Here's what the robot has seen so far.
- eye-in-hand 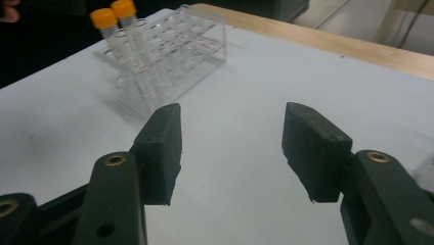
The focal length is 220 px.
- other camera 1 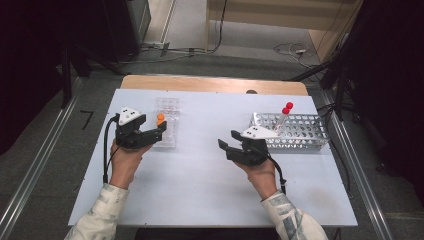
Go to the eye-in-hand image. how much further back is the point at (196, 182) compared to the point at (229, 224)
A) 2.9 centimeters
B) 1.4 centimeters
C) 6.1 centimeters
A)
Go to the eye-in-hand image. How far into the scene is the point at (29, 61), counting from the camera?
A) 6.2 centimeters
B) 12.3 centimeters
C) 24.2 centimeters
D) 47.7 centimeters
D)
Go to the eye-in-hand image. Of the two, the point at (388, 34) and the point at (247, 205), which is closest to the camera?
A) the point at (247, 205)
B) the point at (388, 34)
A)
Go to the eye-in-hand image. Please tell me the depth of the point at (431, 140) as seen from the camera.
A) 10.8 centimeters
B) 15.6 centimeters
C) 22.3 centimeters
C)
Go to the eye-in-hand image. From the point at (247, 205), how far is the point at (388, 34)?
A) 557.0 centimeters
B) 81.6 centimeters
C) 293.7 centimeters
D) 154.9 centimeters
D)
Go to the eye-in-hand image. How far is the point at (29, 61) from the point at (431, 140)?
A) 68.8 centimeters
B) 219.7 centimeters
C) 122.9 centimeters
A)
